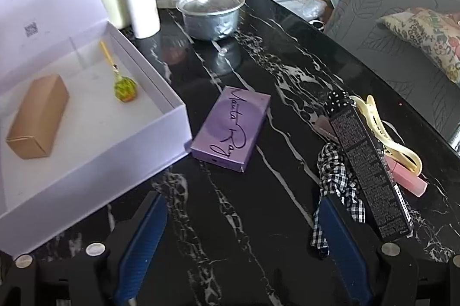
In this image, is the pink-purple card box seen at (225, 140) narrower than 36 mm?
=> No
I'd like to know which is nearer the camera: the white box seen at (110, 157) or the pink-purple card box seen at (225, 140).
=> The white box
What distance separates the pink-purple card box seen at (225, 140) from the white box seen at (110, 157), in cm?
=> 10.1 cm
